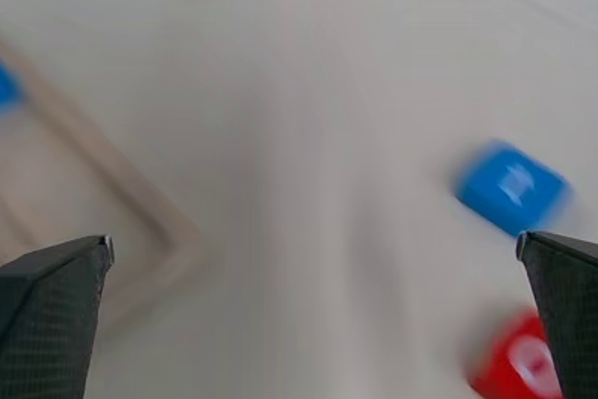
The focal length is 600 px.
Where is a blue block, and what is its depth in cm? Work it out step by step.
Pixel: (511, 189)
Edges: (474, 165), (550, 215)
Size in pixels = sqrt((550 - 474)^2 + (215 - 165)^2) = 91 px
Physical size ≈ 3.1 cm
Distance from the camera = focal length * physical size / size in pixels = 600 * 3.1 / 91 = 20.4 cm
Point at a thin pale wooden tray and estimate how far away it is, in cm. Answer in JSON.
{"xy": [30, 179], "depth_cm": 20.8}
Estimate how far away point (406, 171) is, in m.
0.227
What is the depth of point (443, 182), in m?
0.226
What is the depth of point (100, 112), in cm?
23.1
